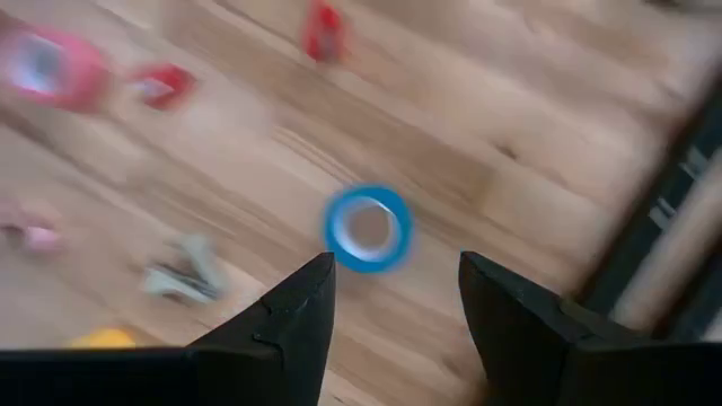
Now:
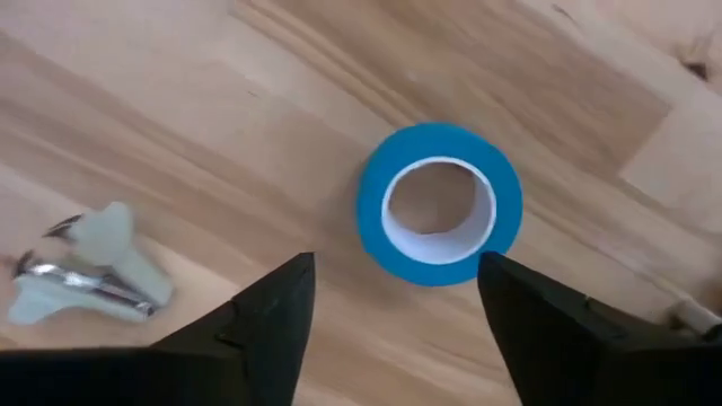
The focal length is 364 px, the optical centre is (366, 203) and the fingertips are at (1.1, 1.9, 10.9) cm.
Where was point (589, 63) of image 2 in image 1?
[447, 150]
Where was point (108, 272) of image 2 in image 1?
[194, 270]
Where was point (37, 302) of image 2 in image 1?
[157, 282]
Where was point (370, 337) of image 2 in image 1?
[348, 324]
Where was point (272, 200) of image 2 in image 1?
[284, 231]
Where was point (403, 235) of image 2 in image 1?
[354, 247]
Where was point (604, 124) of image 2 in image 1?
[461, 182]
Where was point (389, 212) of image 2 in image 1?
[348, 236]
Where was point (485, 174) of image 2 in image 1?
[393, 212]
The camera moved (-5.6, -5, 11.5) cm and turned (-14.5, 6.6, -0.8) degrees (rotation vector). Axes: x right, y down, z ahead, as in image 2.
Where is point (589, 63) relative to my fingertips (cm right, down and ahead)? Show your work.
In image 1: (447, 150)
Lens distortion: small
With the camera's turn undone = (447, 150) rotated by (14.5, -6.6, 0.8) degrees = (409, 53)
Shift in x = 409 - 589 = -180 px
Pixels from centre = 409 - 366 = 43 px
Depth = (focal length * move right - pixels from centre * move ahead) / shift = (364 * (-5.6) - 43 * 11.5) / (-180) = (-2038.4 - 494.5) / (-180) = -2532.9 / (-180) = 14.1 cm
Right of the camera = (x - centre x) * depth / focal length = (589 - 366) * 14.1 / 364 = 8.6 cm
Down from the camera = (y - centre y) * depth / focal length = (63 - 203) * 14.1 / 364 = -5.4 cm
From the fingertips = (right, down, depth) - fingertips = (8.6, -5.4, 14.1) - (1.1, 1.9, 10.9) = (7.5, -7.3, 3.2) cm
Is that point where the fingertips would close? no
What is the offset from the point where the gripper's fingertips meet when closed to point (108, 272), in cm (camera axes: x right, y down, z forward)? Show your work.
In image 1: (194, 270)
Lens distortion: small
With the camera's turn undone = (194, 270) rotated by (14.5, -6.6, 0.8) degrees = (142, 175)
Shift in y = 175 - 272 = -97 px
Pixels from centre = 175 - 203 = -28 px
Depth = (focal length * move down - pixels from centre * move ahead) / shift = (364 * (-5) - (-28) * 11.5) / (-97) = (-1820 - (-322)) / (-97) = -1498 / (-97) = 15.4 cm
Right of the camera = (x - centre x) * depth / focal length = (108 - 366) * 15.4 / 364 = -10.9 cm
Down from the camera = (y - centre y) * depth / focal length = (272 - 203) * 15.4 / 364 = 2.9 cm
From the fingertips = (right, down, depth) - fingertips = (-10.9, 2.9, 15.4) - (1.1, 1.9, 10.9) = (-12.0, 1.0, 4.5) cm
Is that point where the fingertips would close? no
